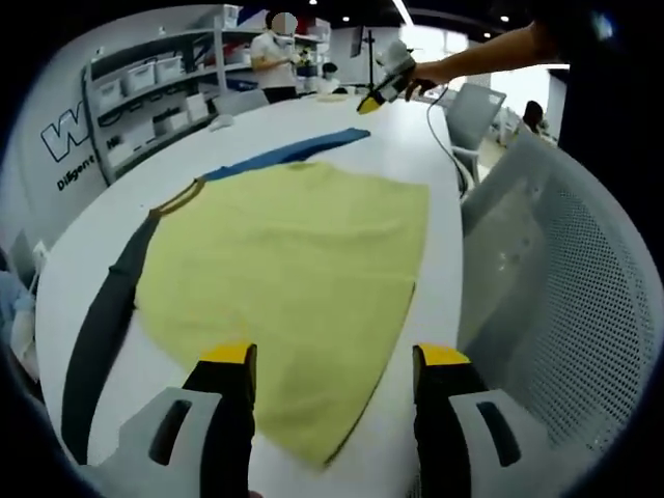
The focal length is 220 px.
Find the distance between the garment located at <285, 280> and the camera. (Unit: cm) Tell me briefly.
Somewhere near 20.1 cm.
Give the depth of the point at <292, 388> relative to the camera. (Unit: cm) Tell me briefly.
Looks like 13.2 cm.
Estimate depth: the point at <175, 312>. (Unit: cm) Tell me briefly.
Roughly 16.8 cm from the viewpoint.
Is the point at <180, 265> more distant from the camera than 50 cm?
no
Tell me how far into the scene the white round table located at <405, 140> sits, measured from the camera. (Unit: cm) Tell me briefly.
That's 52.3 cm.
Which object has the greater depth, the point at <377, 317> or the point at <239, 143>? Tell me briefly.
Probably the point at <239, 143>.
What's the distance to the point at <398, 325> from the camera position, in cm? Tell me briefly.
About 16.8 cm.
